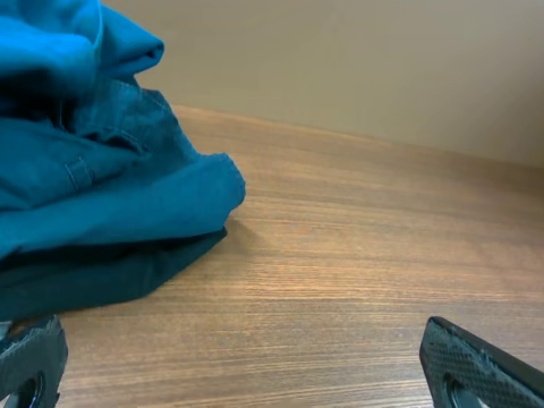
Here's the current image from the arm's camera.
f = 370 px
depth check: pixel (438, 109) beyond pixel (315, 226)? Answer yes or no.
Yes
Camera-to-pixel (493, 20) range in centimetres? Use a full sentence.
From the viewpoint of this photo, pixel (493, 20) is 62.5 cm away.
Is pixel (20, 56) nearer to the camera than pixel (95, 271), or the other way round? Use a full sentence.
Of pixel (95, 271) and pixel (20, 56), nearest the camera position is pixel (20, 56).
How far does pixel (530, 156) lie from the point of view of this shot in centimetres? Tell me briefly.
In camera coordinates, pixel (530, 156) has a depth of 86.8 cm.
What's the spatial distance between pixel (126, 26) and pixel (315, 226) in centimetres? Use a full sentence.
Pixel (315, 226) lies at a distance from pixel (126, 26) of about 27.6 cm.
Estimate the distance from the camera to pixel (126, 26). In centimetres, please. Tell me briefly.
The picture puts pixel (126, 26) at a depth of 29.6 cm.
